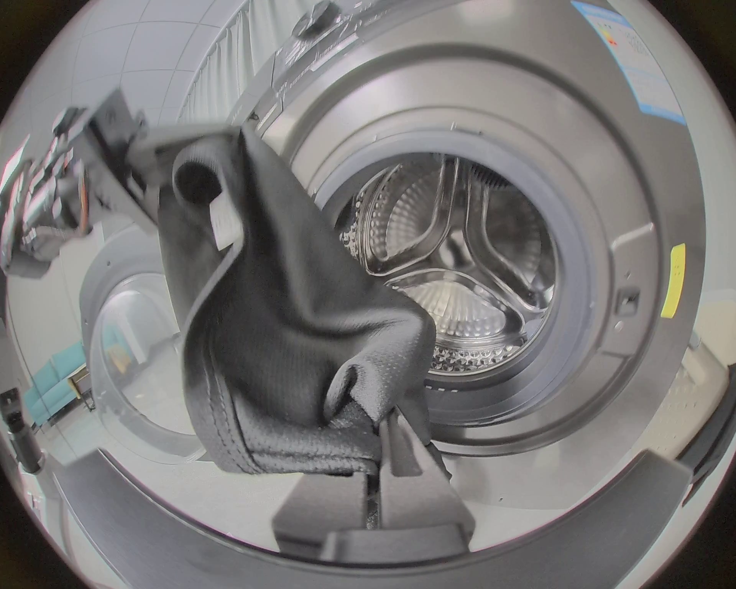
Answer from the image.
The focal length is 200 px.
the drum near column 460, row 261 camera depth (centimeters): 41.7
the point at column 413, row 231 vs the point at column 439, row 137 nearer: point at column 439, row 137
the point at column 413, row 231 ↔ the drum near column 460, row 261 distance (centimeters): 13.0
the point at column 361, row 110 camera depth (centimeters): 14.1
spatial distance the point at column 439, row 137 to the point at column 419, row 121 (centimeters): 2.5
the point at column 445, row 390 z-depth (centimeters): 27.1
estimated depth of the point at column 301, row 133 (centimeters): 17.7
